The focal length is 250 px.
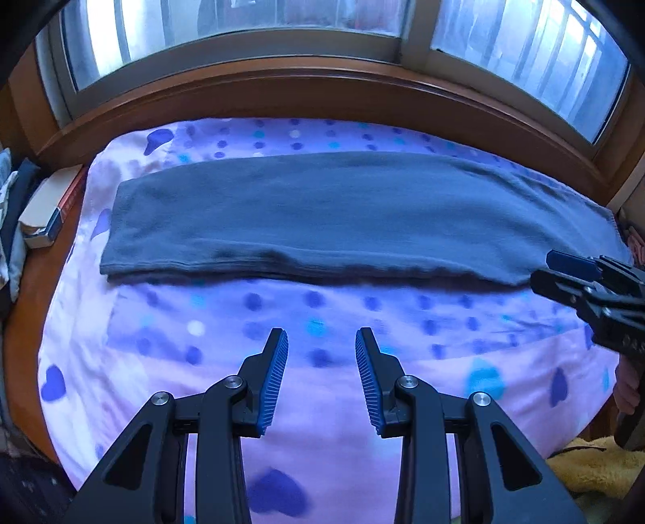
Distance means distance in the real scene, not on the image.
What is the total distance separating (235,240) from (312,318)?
85 millimetres

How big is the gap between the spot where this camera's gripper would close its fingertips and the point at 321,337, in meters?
0.025

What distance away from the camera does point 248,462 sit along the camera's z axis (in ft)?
0.356

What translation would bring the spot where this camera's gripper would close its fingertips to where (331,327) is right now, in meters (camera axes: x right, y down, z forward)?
(0.007, 0.002, 0.027)

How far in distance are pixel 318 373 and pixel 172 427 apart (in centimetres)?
9.9

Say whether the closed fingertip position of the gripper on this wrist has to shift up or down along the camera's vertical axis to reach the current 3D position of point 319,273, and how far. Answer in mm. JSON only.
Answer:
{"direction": "up", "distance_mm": 33}

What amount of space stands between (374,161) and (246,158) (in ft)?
0.420

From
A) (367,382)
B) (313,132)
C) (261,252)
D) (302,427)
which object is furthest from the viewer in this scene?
(313,132)

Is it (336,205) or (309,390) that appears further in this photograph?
(336,205)

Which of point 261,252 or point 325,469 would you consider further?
point 261,252

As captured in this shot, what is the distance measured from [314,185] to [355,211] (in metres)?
0.044

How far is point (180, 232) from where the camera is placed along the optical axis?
0.183 metres

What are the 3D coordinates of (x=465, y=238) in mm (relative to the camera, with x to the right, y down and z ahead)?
(132, -30, 198)

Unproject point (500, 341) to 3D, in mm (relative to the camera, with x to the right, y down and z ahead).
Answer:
(147, 58, 159)

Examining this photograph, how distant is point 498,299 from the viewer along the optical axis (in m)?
0.177

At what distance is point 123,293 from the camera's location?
15.3 cm

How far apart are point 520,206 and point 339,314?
268 millimetres

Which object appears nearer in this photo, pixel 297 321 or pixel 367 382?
pixel 367 382

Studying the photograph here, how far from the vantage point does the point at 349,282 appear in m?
0.175

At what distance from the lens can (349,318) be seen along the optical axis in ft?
0.531

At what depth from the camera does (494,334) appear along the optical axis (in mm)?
162

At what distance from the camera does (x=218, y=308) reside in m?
0.158

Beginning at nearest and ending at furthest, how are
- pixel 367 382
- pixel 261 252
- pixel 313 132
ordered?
1. pixel 367 382
2. pixel 261 252
3. pixel 313 132

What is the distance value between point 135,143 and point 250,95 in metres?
0.159

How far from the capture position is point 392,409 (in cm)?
6.9

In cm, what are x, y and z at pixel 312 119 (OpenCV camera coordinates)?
(-1.2, -19.2, 27.0)

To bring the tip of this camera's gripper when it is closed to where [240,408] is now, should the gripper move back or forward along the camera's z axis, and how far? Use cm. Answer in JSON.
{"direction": "back", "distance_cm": 6.4}
